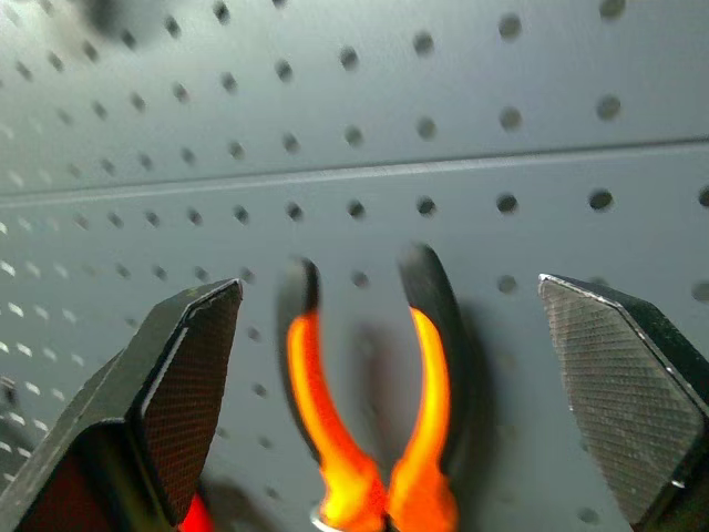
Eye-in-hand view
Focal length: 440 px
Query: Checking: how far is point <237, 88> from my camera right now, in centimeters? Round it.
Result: Around 17cm
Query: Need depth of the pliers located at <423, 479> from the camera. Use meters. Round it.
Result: Around 0.14m
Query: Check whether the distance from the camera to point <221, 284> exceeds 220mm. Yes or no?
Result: No
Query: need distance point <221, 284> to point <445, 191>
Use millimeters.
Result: Around 86mm
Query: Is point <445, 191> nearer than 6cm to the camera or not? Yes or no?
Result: No
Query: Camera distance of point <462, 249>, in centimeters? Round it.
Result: Around 15cm
